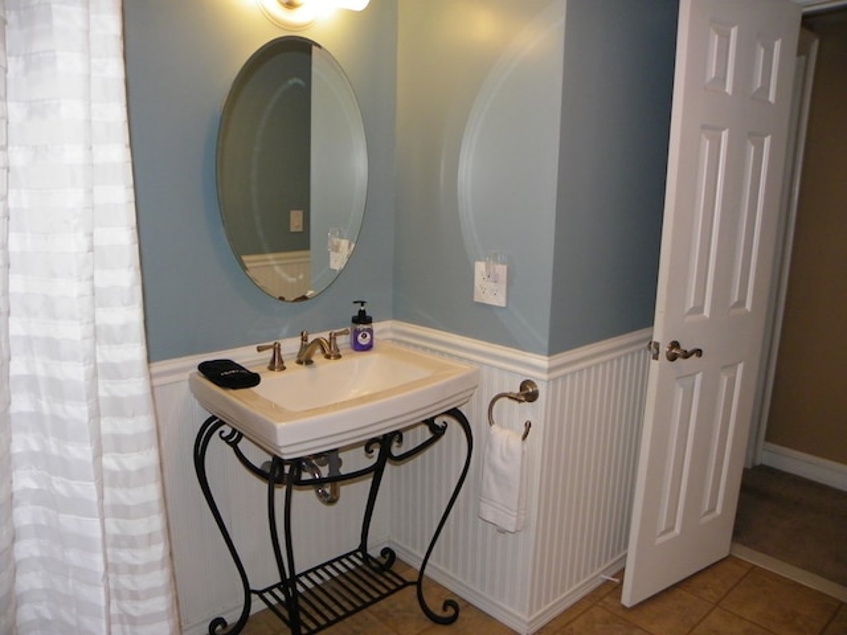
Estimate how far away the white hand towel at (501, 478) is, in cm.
183.0
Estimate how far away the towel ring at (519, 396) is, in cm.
182.3
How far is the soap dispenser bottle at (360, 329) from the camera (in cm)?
201.4
